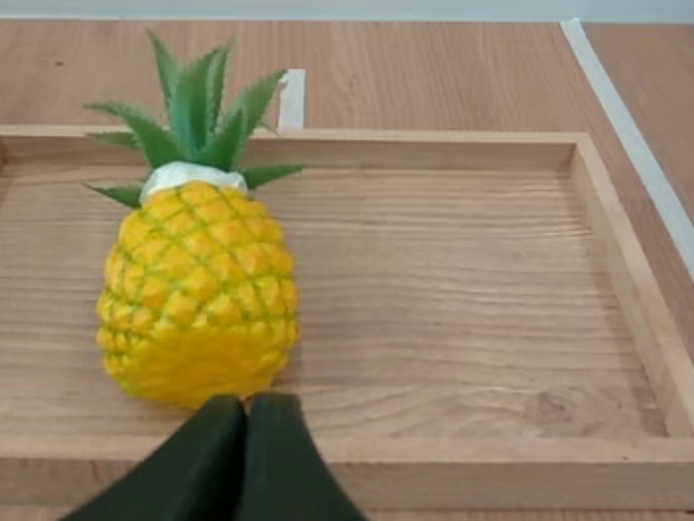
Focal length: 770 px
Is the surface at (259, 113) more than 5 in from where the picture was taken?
yes
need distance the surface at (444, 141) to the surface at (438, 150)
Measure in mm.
5 mm
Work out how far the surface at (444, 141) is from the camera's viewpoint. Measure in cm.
32.0 cm
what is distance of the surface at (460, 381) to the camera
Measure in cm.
24.8 cm
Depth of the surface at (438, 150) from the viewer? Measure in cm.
32.2 cm
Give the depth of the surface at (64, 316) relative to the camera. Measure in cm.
26.4 cm
